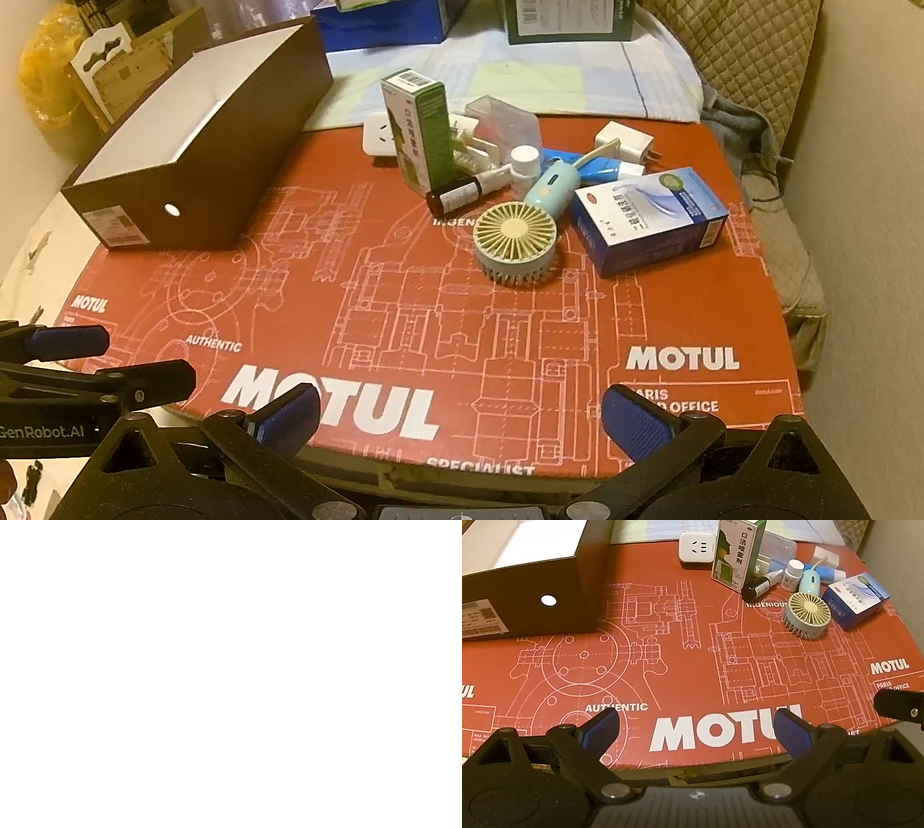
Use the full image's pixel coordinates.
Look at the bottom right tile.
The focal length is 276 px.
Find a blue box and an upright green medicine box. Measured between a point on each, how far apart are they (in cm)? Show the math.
Blue box: at (855, 601), depth ≈ 35.6 cm
Upright green medicine box: at (737, 548), depth ≈ 35.1 cm
Gap in the image plane ≈ 19.2 cm
Depth gap = 35.6 − 35.1 = 0.5 cm
Total distance = √(gap in the image plane² + depth gap²) = √(19.2² + 0.5²) = 19.2 cm
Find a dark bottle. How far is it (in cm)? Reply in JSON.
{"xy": [759, 587], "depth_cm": 37.8}
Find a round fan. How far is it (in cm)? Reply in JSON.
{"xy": [807, 615], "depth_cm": 34.0}
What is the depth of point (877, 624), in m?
0.39
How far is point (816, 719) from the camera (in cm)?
28.7
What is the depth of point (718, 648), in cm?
33.6
